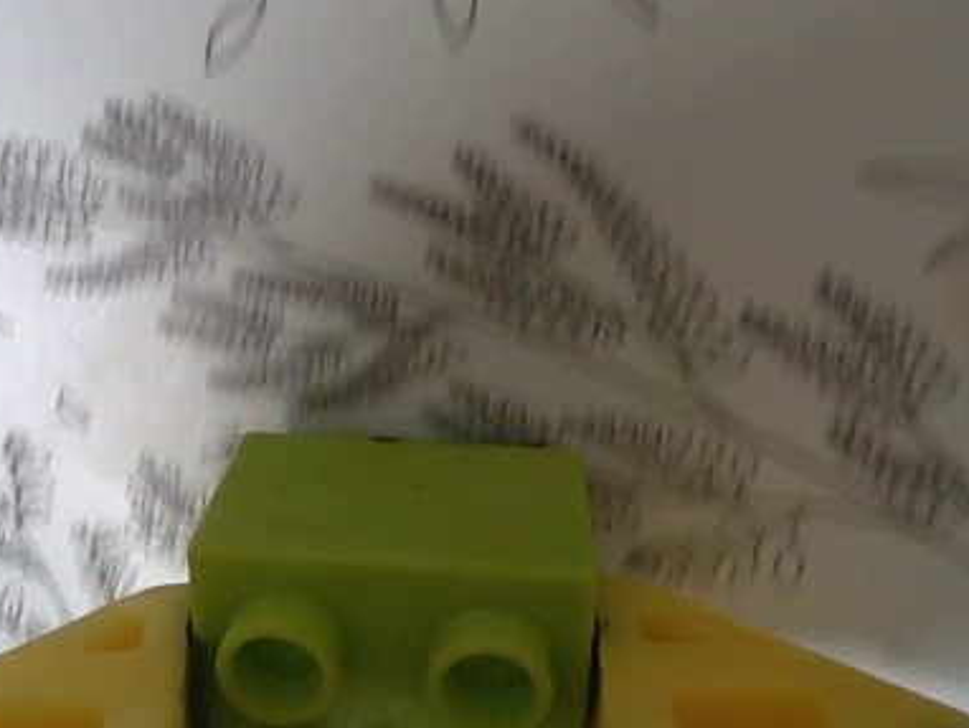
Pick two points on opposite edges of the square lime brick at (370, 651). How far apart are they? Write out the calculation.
Real size: about 3.1 cm
Edge pixels: (199, 651), (589, 651)
Apparent size = 589 - 199 = 390 px
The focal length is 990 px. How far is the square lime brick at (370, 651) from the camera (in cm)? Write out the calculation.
Depth = focal length * real size / apparent size = 990 * 3.1 / 390 = 7.9 cm
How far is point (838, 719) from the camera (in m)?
0.069
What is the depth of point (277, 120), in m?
0.087
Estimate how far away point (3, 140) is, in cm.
9.3
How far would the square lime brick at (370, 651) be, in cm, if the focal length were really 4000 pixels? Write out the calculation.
Depth = focal length * real size / apparent size = 4000 * 3.1 / 390 = 31.8 cm
